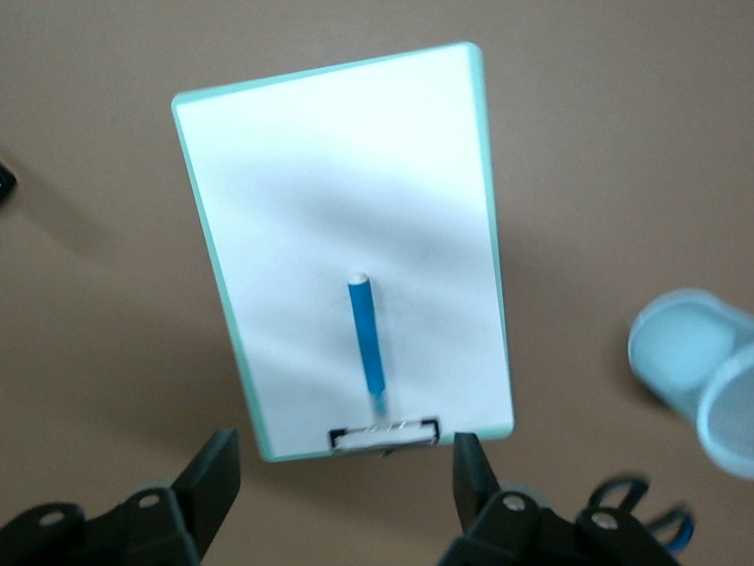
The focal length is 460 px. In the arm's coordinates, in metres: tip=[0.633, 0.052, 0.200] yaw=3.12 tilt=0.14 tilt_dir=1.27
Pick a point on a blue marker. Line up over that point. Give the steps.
Blue marker: at (359, 289)
Spot straight below the gripper: (372, 299)
Offset right in the image ≈ -0.010 m
Offset up in the image ≈ 0.009 m
Image right, in the arm's axes = (cos(yaw), sin(yaw)) = (cos(3.12), sin(3.12)) = (-1.000, 0.022)
Image up, in the arm's axes = (-sin(yaw), cos(yaw)) = (-0.022, -1.000)
Move = offset right * image right + offset up * image up = -0.010 * (-1.000, 0.022) + 0.009 * (-0.022, -1.000) = (0.010, -0.009) m
Target = tip + move = (0.633, 0.052) + (0.010, -0.009) = (0.643, 0.043) m
Length of the move = sqrt(0.010^2 + (-0.009)^2) = 0.013 m
Lined up already (within 0.02 m)? 0.013 < 0.02, so yes
